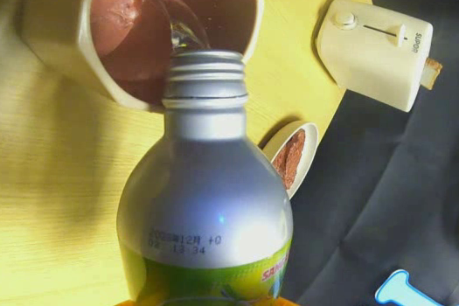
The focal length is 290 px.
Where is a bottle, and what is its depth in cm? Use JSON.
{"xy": [203, 219], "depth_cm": 8.0}
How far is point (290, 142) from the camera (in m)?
0.461
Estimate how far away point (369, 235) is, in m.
0.603
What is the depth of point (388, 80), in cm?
36.5
